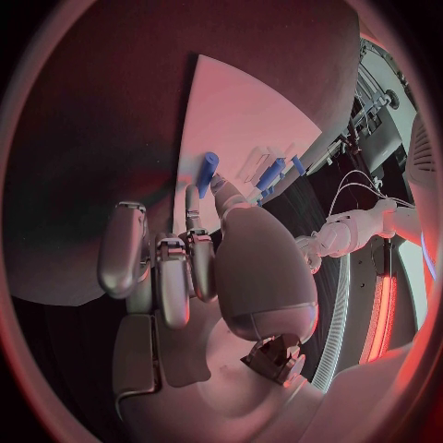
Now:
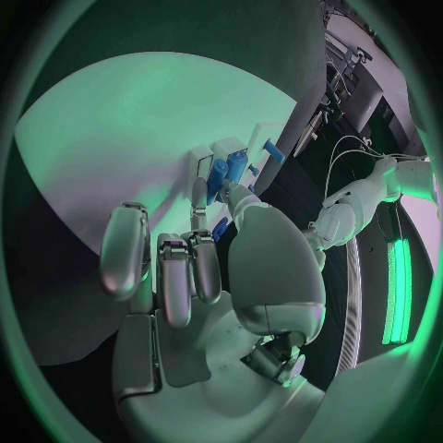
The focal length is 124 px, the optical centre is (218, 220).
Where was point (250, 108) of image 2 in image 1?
[293, 132]
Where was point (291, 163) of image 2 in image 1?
[302, 181]
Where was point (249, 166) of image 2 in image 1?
[280, 172]
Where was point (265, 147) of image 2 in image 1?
[292, 159]
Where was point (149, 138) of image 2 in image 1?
[247, 131]
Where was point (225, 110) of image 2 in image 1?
[281, 130]
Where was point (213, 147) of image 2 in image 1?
[268, 150]
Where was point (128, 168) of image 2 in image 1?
[230, 142]
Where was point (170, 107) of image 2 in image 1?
[262, 120]
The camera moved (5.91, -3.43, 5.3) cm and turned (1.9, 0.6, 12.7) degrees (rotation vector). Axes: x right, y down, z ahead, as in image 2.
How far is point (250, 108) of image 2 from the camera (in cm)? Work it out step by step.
In image 1: (293, 132)
Lens distortion: too large to triangulate
Depth: about 12.0 cm
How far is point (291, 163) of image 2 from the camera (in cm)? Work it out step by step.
In image 1: (302, 181)
Lens distortion: too large to triangulate
Depth: about 185.8 cm
